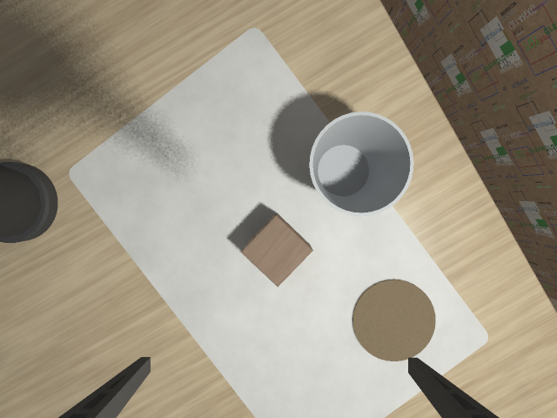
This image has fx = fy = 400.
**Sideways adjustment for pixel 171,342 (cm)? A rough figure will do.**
13 centimeters left

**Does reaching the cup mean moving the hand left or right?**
right

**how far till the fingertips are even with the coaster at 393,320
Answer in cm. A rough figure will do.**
32 centimeters

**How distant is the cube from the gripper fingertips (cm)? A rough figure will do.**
27 centimeters

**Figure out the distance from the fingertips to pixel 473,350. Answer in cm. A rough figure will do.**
41 centimeters

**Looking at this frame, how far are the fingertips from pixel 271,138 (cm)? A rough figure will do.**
34 centimeters

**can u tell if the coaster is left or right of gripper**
right

